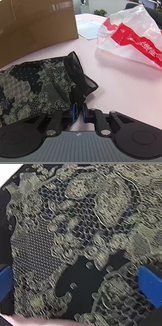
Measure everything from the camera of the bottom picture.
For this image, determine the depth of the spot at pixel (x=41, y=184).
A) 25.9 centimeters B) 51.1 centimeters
A)
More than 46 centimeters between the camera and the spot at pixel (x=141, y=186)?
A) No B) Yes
A)
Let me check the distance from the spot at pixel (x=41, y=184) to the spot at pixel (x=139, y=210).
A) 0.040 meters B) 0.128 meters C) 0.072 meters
B)
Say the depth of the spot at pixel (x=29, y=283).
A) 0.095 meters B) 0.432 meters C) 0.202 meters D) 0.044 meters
C)
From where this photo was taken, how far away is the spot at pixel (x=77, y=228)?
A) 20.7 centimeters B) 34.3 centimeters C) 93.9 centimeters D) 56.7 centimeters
A)
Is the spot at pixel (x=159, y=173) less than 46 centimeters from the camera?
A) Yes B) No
A)
